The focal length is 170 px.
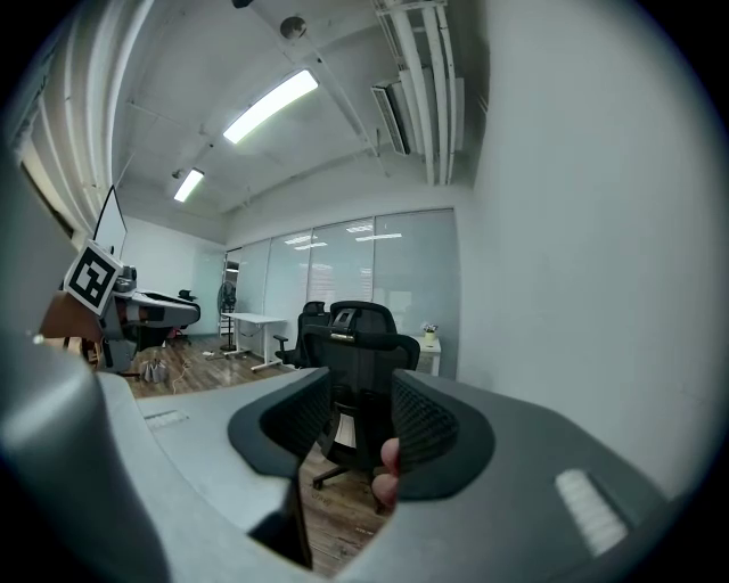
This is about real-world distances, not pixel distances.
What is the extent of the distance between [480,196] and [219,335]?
6.08 metres

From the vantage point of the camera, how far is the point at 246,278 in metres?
3.40

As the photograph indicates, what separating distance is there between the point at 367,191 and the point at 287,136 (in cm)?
143.5

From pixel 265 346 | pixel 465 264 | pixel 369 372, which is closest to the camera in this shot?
pixel 369 372

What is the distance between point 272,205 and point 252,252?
3.644 ft

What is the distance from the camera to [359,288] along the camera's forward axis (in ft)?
7.59

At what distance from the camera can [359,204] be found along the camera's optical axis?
95.02 inches

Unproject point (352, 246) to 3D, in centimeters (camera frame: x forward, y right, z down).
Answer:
(241.2, -13.6, -59.1)

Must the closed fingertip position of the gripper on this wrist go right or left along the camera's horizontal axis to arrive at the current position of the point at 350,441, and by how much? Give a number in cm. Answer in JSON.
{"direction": "left", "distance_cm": 4.4}

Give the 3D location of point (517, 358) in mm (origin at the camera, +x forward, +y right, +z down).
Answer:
(882, 1048, 473)

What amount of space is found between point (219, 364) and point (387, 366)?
3.03 m

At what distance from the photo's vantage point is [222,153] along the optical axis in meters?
1.93

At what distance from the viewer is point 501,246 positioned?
1200 millimetres

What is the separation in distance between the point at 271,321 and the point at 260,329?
2.791ft

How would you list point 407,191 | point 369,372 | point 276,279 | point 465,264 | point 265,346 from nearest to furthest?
point 369,372
point 465,264
point 407,191
point 265,346
point 276,279

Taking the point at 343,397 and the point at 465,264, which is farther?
the point at 465,264

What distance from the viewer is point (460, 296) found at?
1.81m

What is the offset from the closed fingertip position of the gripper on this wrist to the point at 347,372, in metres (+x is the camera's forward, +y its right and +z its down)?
(0.587, -0.053, 0.311)

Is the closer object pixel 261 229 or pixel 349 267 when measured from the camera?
pixel 349 267

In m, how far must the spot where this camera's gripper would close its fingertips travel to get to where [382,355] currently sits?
0.57

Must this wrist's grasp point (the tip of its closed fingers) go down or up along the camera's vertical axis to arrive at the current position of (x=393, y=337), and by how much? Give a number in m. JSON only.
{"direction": "down", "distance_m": 0.119}

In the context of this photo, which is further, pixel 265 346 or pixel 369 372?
pixel 265 346

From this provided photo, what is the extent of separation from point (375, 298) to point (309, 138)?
245.6 centimetres

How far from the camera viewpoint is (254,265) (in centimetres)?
330.1

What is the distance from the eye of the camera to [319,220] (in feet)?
8.80

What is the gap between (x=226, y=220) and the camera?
3886 mm

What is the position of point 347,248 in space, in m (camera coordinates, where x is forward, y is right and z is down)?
(2.437, -0.203, -0.564)
